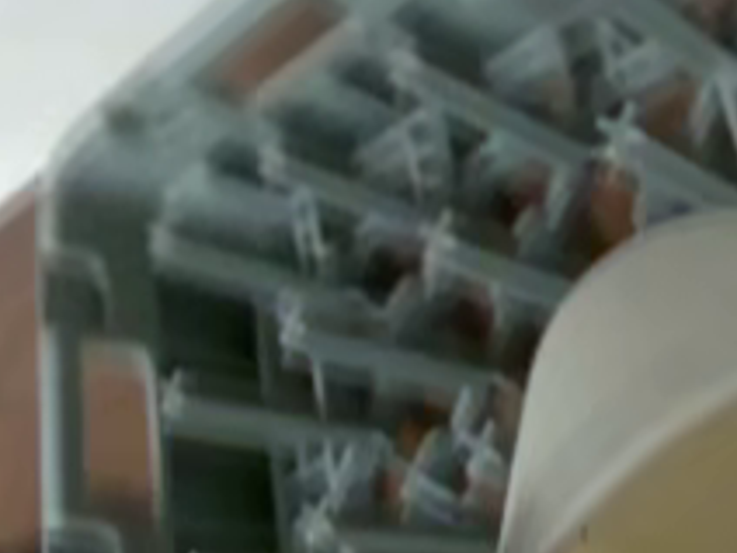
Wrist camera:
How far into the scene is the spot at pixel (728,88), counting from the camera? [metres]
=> 0.308m
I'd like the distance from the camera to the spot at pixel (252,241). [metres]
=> 0.441m
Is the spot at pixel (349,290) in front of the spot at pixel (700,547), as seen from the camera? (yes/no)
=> no
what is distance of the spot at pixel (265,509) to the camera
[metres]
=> 0.402m
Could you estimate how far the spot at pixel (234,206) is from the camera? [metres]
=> 0.429m
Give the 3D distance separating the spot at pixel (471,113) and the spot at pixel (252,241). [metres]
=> 0.109m
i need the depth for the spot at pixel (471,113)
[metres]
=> 0.378m
